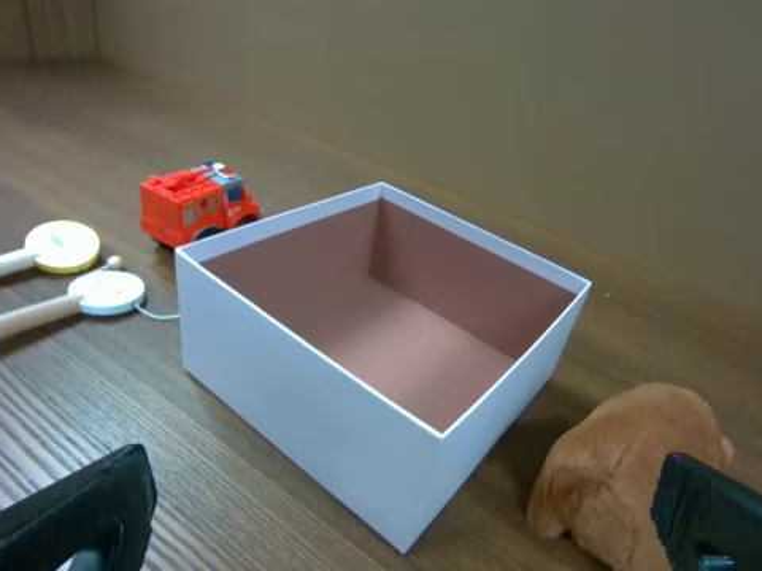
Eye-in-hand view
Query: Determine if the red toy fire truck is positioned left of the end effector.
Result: Yes.
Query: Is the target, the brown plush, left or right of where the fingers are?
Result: Right.
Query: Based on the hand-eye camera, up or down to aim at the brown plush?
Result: Down.
